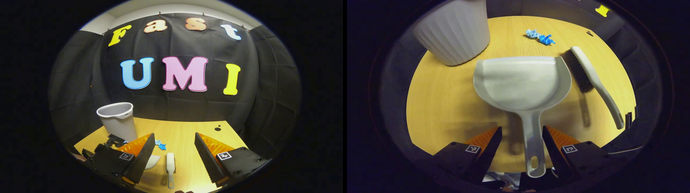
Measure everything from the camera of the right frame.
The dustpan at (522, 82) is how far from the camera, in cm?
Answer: The dustpan at (522, 82) sits 19.0 cm from the camera.
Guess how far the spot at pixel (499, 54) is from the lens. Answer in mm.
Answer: The spot at pixel (499, 54) has a depth from the camera of 225 mm.
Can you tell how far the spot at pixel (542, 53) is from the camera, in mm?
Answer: The spot at pixel (542, 53) has a depth from the camera of 226 mm.
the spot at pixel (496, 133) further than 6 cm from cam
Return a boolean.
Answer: true
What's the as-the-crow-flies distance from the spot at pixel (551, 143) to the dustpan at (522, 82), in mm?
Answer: The direct distance between the spot at pixel (551, 143) and the dustpan at (522, 82) works out to 141 mm.
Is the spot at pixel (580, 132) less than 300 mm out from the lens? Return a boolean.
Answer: true
